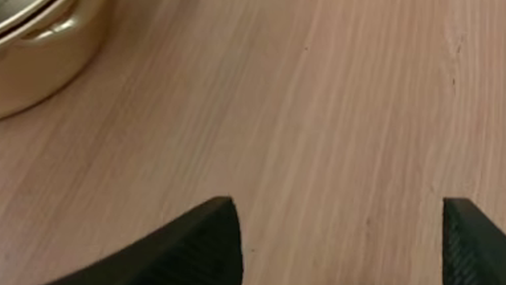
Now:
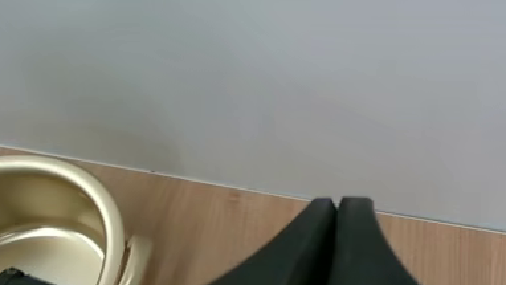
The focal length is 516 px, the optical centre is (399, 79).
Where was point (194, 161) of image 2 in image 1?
out of view
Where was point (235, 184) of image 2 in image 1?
out of view
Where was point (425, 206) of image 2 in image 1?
out of view
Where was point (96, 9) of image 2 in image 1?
out of view
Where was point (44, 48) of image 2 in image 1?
out of view
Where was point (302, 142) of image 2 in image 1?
out of view
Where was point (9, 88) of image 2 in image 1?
out of view
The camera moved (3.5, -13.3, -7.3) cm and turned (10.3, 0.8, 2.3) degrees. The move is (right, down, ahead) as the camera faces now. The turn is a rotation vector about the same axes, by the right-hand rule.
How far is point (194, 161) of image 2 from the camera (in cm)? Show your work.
Match in image 1: out of view, so can't triangulate
Depth by eye ≈ 40.6 cm
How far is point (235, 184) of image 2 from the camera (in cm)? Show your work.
Match in image 1: out of view, so can't triangulate
Depth by eye ≈ 42.4 cm
